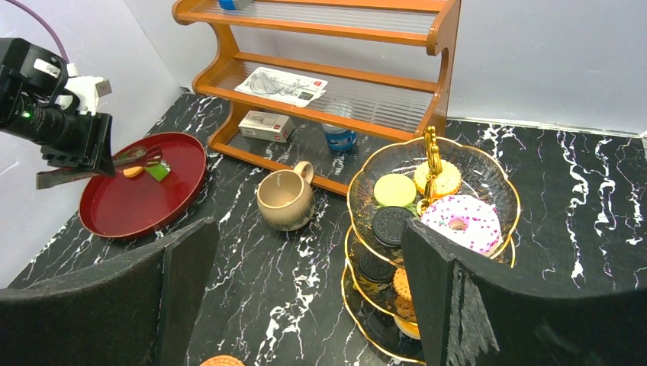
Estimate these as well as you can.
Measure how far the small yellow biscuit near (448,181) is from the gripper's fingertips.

The small yellow biscuit near (448,181) sits 9.3 in from the gripper's fingertips.

